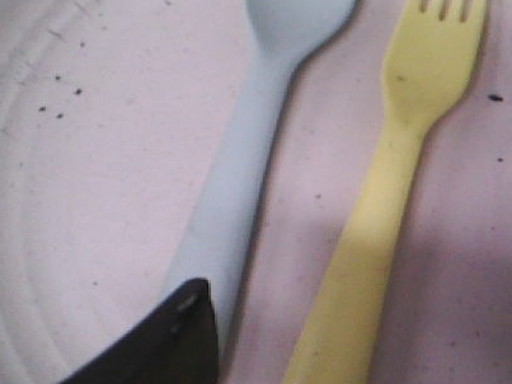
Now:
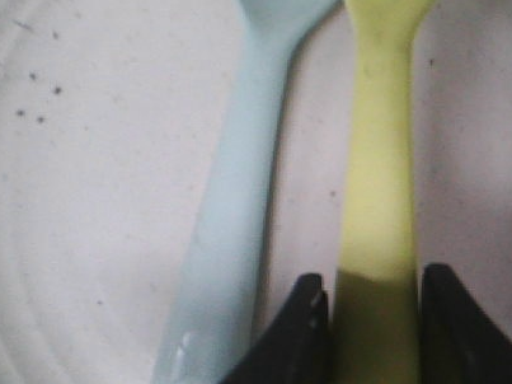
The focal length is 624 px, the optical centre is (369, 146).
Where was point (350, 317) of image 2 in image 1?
moved
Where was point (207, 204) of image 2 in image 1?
[204, 197]
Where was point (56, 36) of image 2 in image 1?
[83, 45]
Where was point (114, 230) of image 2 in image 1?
[116, 219]
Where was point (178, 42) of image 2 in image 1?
[191, 57]
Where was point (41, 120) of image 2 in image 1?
[60, 116]
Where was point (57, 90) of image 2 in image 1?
[78, 91]
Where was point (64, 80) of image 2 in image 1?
[85, 83]
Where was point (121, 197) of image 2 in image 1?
[125, 189]
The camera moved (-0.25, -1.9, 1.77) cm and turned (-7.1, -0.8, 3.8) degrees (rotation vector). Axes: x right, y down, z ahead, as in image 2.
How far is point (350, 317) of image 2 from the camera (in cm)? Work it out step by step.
Match in image 1: it moved, so can't triangulate
Depth ≈ 10.6 cm
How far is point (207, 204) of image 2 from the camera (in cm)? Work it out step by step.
Match in image 1: (204, 197)
Lens distortion: small
Corrected for the turn = (204, 197) rotated by (7.1, 0.8, -3.8) degrees = (215, 130)
Disparity in y = 130 - 204 = -74 px
Pixels from centre = 130 - 146 = -16 px
Depth = (focal length * move down - pixels from centre * move ahead) / disparity = (624 * (-1.9) - (-16) * 1.77) / (-74) = (-1185.6 - (-28.32)) / (-74) = -1157.28 / (-74) = 15.6 cm
